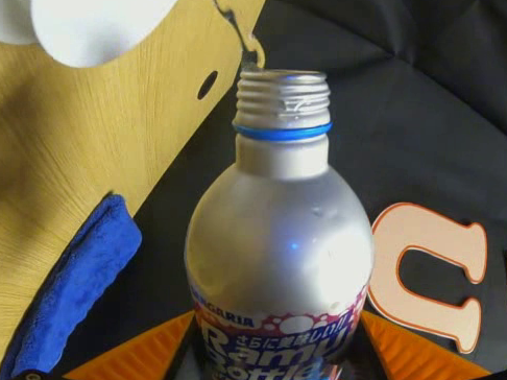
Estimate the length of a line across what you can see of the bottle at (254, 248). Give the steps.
Real size ≈ 5.6 cm
Opposite edges: (186, 242), (372, 259)
Apparent size = sqrt((372 - 186)^2 + (259 - 242)^2) = 187 px
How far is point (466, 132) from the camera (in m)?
0.711
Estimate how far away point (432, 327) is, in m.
0.501
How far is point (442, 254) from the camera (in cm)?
58.7
